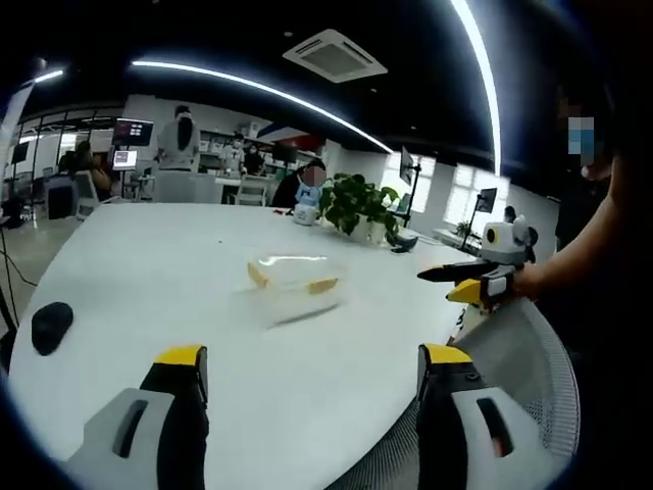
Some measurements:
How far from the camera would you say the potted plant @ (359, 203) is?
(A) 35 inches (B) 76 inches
(A)
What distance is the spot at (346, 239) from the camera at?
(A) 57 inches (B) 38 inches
(B)
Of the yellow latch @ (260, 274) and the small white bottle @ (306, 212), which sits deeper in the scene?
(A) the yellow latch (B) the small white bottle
(B)
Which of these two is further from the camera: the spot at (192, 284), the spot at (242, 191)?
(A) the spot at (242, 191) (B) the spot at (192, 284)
(A)
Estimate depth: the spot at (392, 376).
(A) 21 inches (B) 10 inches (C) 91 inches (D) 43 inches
(B)
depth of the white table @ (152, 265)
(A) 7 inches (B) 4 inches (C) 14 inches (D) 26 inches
(C)
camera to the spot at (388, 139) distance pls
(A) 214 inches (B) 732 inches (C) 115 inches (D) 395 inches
(A)
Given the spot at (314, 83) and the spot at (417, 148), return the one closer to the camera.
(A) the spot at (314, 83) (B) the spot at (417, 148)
(A)
